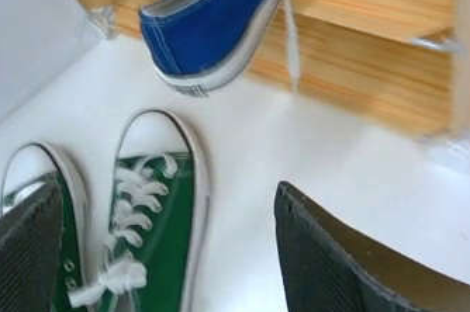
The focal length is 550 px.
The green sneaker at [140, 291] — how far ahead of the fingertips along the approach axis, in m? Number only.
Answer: 0.096
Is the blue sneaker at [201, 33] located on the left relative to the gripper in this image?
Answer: no
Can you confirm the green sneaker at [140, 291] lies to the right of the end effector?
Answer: no
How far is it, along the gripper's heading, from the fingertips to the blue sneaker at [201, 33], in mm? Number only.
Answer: 173
